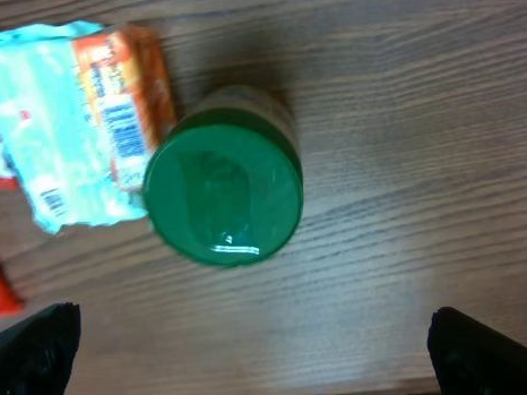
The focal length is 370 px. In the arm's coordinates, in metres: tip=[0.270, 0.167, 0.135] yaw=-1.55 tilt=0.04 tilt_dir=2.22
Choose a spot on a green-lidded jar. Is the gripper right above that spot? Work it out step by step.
Green-lidded jar: at (222, 185)
Spot straight below the gripper: (260, 215)
Gap right in the image ≈ -0.015 m
Gap up in the image ≈ 0.012 m
Image right, in the arm's axes = (cos(yaw), sin(yaw)) = (cos(-1.55), sin(-1.55)) = (0.021, -1.000)
Image up, in the arm's axes = (-sin(yaw), cos(yaw)) = (1.000, 0.021)
Move = gap right × image right + gap up × image up = -0.015 × (0.021, -1.000) + 0.012 × (1.000, 0.021) = (0.012, 0.015) m
New position = tip + move = (0.270, 0.167) + (0.012, 0.015) = (0.282, 0.182) m
Distance to move = √(0.012² + 0.015²) = 0.019 m
Lined up (within 0.02 m)? 0.019 < 0.02, so yes
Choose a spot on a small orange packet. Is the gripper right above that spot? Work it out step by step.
Small orange packet: at (121, 66)
Spot straight below the gripper: (260, 215)
Gap right in the image ≈ -0.062 m
Gap up in the image ≈ 0.051 m
Image right, in the arm's axes = (cos(yaw), sin(yaw)) = (cos(-1.55), sin(-1.55)) = (0.021, -1.000)
Image up, in the arm's axes = (-sin(yaw), cos(yaw)) = (1.000, 0.021)
Move = gap right × image right + gap up × image up = -0.062 × (0.021, -1.000) + 0.051 × (1.000, 0.021) = (0.050, 0.063) m
New position = tip + move = (0.270, 0.167) + (0.050, 0.063) = (0.320, 0.230) m
Distance to move = √(0.050² + 0.063²) = 0.080 m
Lined up (within 0.02 m)? 0.080 ≥ 0.02, so no
